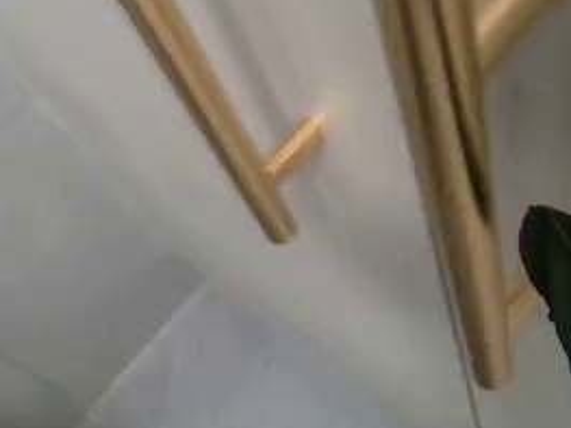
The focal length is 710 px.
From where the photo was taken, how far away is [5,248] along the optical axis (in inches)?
26.82

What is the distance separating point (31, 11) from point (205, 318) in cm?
55.6

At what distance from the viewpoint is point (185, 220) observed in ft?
2.13

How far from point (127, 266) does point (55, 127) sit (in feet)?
0.70

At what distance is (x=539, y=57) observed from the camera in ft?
0.50

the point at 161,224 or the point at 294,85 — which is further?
the point at 161,224

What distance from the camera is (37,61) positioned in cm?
53.8

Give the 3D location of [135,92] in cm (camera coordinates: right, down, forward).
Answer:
(-9.1, -7.3, 42.3)

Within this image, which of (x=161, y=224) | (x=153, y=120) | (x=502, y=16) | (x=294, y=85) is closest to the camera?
(x=502, y=16)

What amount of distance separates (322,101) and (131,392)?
29.11 inches

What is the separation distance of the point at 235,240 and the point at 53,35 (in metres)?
0.21

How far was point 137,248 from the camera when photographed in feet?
2.69

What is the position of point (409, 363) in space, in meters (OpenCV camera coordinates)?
(0.082, 0.102, 0.488)

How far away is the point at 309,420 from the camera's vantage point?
82.2 centimetres

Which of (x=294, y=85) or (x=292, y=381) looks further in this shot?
(x=292, y=381)

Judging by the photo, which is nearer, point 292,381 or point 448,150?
point 448,150

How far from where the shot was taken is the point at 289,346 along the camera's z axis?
873 millimetres

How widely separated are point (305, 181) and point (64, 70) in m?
0.26

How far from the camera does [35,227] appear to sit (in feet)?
2.29

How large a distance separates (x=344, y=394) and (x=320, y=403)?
30mm

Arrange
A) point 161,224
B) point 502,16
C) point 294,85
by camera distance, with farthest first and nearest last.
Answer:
1. point 161,224
2. point 294,85
3. point 502,16

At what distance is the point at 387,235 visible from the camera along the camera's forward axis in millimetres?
319

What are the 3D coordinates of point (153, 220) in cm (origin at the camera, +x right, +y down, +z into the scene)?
(-14.9, 0.7, 77.9)
